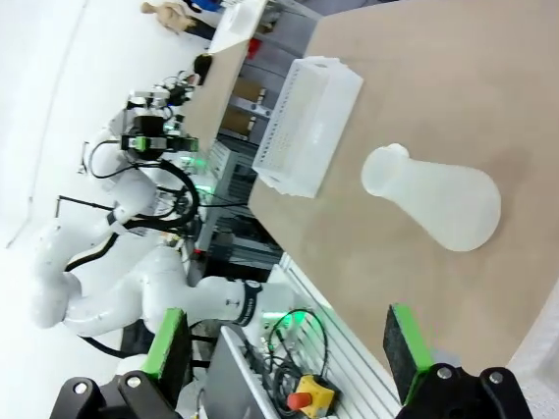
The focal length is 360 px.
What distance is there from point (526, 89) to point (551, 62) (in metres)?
0.053

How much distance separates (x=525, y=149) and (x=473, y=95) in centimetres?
12.2

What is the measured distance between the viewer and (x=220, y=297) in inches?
33.12

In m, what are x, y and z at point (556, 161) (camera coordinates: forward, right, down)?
(0.305, 0.305, -0.055)

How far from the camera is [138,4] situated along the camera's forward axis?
11.167 feet

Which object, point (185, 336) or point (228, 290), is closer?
point (185, 336)

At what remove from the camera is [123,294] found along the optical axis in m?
0.770

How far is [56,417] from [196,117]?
2.305 meters

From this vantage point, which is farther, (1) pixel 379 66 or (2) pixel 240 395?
(2) pixel 240 395

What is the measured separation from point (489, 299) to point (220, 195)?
1.669 m

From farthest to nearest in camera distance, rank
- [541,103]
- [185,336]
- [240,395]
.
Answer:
1. [240,395]
2. [541,103]
3. [185,336]

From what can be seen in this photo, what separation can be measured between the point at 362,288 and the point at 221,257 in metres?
1.596

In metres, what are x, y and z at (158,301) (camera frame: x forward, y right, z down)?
(0.751, -0.272, 0.207)

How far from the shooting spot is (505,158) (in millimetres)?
369

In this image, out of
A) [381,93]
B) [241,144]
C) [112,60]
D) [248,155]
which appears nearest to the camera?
[381,93]

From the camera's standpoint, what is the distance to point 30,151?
3.469m

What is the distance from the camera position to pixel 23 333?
2358mm

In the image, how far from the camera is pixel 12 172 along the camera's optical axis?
3.438 m

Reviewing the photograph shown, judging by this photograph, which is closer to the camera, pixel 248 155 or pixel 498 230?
pixel 498 230

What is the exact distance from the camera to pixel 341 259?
1.980 feet

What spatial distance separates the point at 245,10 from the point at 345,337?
5.298ft

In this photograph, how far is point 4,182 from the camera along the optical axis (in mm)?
3424

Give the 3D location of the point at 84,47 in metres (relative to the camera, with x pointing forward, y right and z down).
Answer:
(3.340, -2.207, -1.863)
